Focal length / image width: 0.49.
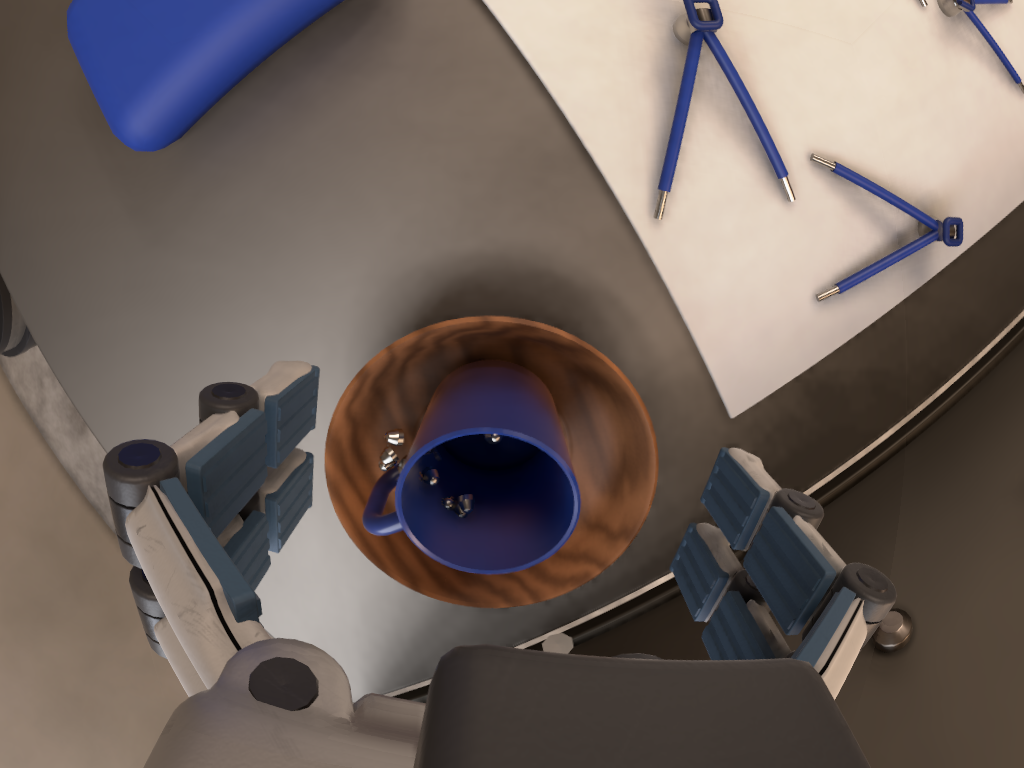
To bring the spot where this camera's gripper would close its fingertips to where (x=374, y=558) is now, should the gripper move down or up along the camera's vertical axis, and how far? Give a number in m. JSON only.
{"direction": "down", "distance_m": 0.085}

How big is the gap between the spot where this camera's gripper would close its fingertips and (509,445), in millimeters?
173

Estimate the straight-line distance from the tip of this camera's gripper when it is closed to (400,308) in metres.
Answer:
0.187

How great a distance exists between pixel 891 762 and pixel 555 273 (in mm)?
352

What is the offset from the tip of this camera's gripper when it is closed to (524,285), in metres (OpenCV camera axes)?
(0.008, -0.088, 0.154)

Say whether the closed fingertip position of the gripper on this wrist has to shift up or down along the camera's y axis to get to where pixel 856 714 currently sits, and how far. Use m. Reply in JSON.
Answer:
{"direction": "down", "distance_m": 0.163}

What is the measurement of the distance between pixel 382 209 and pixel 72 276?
10.63 inches

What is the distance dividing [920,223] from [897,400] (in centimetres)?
14.6

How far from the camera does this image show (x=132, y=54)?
187 millimetres

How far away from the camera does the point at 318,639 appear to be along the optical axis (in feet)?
1.313

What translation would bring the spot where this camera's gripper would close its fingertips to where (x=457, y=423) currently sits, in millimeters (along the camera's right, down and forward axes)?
(-24, -11, 74)

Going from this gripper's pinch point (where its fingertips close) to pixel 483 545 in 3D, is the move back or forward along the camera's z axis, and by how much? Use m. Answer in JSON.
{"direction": "forward", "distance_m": 0.117}

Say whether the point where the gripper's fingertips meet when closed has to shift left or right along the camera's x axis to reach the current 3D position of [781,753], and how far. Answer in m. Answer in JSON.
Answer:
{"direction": "right", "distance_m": 0.018}

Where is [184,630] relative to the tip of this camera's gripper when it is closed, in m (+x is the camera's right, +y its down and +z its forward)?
(-0.044, 0.004, -0.095)

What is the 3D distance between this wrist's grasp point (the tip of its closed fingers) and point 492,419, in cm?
7.6

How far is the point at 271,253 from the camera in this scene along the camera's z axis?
0.289 meters

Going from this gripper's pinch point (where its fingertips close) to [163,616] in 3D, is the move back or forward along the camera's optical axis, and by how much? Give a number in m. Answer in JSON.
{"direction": "back", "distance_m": 0.071}

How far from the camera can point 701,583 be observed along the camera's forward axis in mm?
135

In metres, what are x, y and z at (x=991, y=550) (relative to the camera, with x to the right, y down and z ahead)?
(0.315, 0.109, 0.210)

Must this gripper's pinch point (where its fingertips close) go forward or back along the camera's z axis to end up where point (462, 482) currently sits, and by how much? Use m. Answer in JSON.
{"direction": "forward", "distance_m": 0.161}
